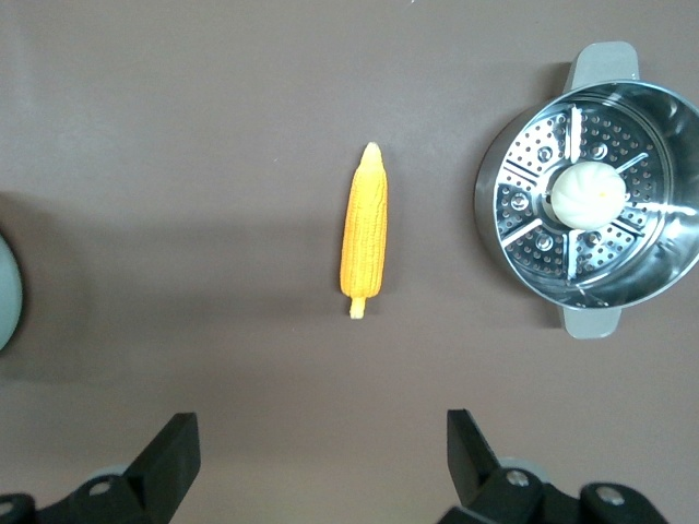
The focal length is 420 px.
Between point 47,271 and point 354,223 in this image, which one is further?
point 47,271

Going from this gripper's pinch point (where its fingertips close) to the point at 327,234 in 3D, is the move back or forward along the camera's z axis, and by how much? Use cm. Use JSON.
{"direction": "forward", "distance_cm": 35.9}

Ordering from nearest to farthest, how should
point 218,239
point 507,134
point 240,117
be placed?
1. point 507,134
2. point 240,117
3. point 218,239

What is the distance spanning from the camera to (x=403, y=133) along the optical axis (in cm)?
49.5

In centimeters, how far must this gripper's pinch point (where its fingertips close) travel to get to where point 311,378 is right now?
41.4

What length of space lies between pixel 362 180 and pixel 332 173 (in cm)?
4.8

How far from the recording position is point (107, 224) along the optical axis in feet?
1.73

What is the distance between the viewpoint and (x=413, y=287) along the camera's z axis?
0.54 m

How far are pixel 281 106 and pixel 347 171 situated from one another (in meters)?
0.11

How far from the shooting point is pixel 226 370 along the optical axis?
0.56 metres

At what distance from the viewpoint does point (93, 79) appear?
48.9cm

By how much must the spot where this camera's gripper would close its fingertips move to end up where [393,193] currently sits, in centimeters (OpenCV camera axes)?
(6.1, -14.4, 34.7)

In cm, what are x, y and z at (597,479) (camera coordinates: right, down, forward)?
(34.5, 30.3, 58.7)

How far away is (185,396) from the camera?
1.885 feet

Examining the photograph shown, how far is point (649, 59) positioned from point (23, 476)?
3.223ft

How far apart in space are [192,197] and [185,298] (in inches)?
5.18

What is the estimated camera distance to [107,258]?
535 millimetres

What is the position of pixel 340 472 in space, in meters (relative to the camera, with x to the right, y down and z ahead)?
(-0.017, 0.295, 0.594)

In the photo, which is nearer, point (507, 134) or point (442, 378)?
point (507, 134)

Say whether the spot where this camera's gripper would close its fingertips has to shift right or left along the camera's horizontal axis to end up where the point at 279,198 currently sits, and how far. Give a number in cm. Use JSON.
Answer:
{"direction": "left", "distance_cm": 7.8}

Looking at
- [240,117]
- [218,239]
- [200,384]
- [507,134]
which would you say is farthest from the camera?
[200,384]

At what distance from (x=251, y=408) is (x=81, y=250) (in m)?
0.30

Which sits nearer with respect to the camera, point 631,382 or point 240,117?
point 240,117

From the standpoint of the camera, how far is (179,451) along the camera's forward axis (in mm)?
133

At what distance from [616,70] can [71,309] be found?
0.70 m

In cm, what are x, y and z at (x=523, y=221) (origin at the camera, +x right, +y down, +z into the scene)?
(21.1, -5.2, 51.7)

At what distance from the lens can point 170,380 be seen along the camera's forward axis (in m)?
0.57
